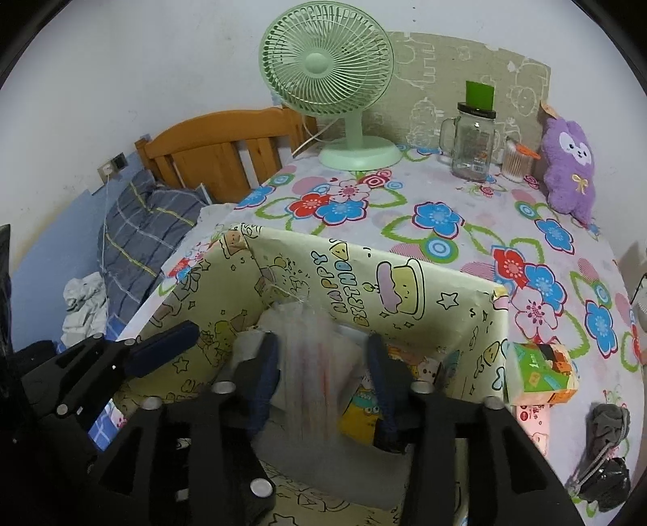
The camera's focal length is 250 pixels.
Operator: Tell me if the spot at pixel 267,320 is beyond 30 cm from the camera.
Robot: no
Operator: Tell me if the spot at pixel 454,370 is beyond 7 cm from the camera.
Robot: yes
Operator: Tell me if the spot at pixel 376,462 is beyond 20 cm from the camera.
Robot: no
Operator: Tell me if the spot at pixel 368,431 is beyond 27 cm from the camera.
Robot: no
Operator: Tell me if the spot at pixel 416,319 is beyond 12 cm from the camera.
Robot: yes
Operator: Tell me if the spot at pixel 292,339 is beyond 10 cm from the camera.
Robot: yes
